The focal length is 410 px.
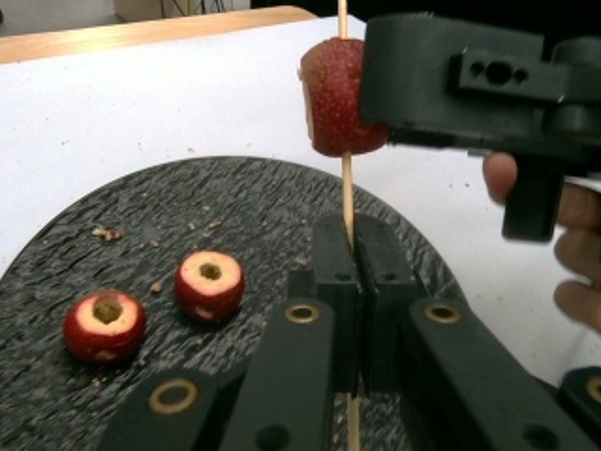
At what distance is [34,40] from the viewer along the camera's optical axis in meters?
0.389

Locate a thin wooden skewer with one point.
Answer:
(344, 188)

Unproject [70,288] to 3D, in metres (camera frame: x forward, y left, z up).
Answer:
(0.177, 0.100, -0.027)

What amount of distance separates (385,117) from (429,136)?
47 mm

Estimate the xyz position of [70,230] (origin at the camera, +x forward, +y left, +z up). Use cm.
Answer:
(19.3, 10.8, -0.2)

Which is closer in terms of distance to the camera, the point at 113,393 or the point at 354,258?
the point at 354,258

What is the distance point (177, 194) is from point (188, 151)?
0.218 feet

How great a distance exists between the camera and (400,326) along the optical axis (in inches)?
2.89

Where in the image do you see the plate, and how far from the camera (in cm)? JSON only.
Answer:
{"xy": [49, 247], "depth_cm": 18.4}

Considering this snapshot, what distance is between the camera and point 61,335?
0.163 meters

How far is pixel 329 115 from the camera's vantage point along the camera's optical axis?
0.092 meters

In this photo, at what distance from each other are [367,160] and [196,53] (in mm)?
205

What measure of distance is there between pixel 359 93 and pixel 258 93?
10.94 inches

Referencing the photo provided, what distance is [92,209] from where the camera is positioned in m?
0.204

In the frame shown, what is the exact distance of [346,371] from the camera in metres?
0.079

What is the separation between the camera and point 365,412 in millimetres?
166

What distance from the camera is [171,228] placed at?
0.215m

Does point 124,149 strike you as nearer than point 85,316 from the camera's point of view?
No

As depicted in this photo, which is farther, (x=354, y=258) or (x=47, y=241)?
(x=47, y=241)
